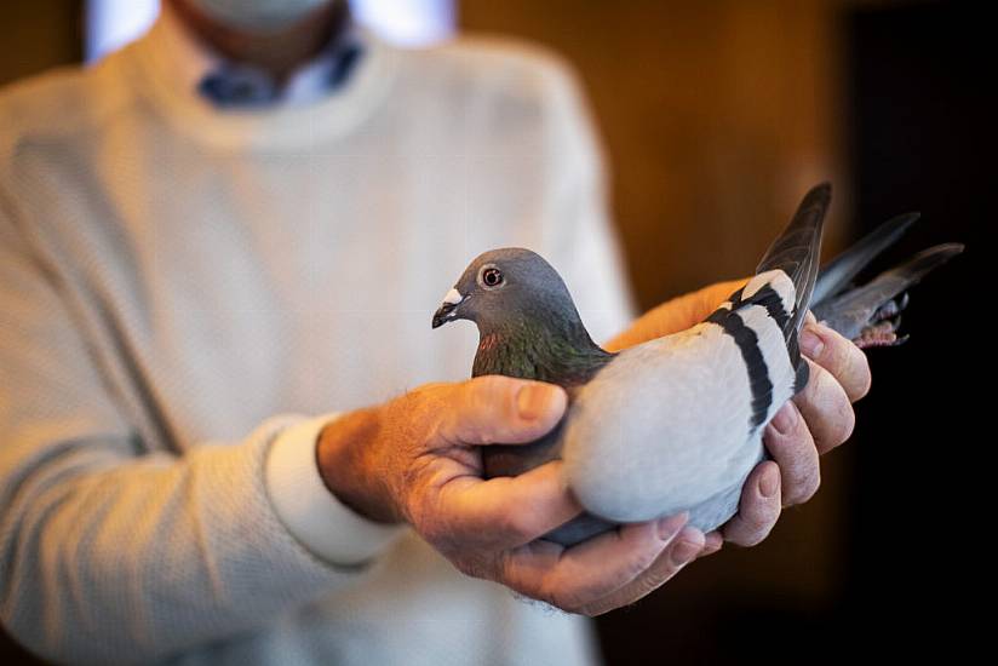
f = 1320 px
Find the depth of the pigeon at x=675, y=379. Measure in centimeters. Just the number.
61.2
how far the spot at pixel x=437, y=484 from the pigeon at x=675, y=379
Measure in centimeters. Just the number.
13.2
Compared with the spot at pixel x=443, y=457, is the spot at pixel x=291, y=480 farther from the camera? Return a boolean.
True
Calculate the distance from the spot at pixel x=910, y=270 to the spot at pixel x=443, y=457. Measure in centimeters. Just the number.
27.3
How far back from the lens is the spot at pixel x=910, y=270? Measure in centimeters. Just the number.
71.7
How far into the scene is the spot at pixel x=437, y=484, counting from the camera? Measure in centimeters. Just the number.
65.7
